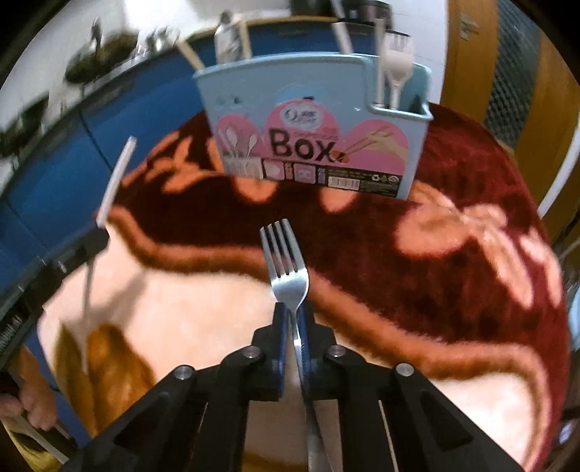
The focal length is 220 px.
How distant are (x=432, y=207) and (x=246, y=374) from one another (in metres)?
0.177

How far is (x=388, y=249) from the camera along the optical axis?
139 millimetres

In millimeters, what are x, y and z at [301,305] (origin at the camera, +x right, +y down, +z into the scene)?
(6, 29, 117)

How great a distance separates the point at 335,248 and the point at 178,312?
0.372 ft

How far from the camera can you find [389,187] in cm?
16.6

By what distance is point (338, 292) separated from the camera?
0.127 meters

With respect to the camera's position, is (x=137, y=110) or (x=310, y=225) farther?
(x=137, y=110)

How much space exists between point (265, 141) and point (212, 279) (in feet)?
0.377

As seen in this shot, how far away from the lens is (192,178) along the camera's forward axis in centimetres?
21.1

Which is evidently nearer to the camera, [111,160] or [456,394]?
[456,394]

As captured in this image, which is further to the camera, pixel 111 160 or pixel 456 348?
pixel 111 160

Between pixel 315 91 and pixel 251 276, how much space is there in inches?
5.14

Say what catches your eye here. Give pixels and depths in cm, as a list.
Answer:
- metal fork [285,258]: 13.7 cm
- box [312,120]: 13.7 cm

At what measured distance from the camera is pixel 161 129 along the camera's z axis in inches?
20.26

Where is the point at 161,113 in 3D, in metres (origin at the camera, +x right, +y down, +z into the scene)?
(-0.383, -0.409, 0.480)

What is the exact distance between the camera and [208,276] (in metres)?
0.145

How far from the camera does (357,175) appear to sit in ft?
0.543

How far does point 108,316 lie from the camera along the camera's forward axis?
0.136 meters
